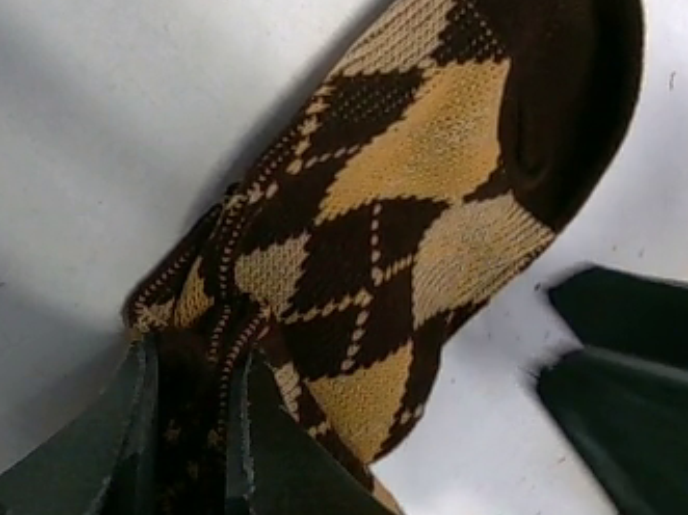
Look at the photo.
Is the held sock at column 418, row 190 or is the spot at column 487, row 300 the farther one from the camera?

spot at column 487, row 300

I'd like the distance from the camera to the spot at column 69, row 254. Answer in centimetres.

13.3

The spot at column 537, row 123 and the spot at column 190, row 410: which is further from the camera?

spot at column 537, row 123

